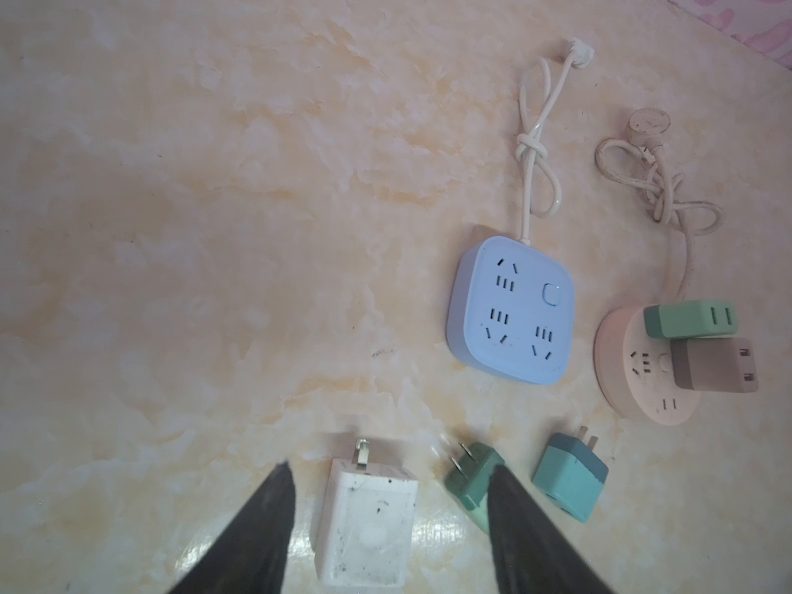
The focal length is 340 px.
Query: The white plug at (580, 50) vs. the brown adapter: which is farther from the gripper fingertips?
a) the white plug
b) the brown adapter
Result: a
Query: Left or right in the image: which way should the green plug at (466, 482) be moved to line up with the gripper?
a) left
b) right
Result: a
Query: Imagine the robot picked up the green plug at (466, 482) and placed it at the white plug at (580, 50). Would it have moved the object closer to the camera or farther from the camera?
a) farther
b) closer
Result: a
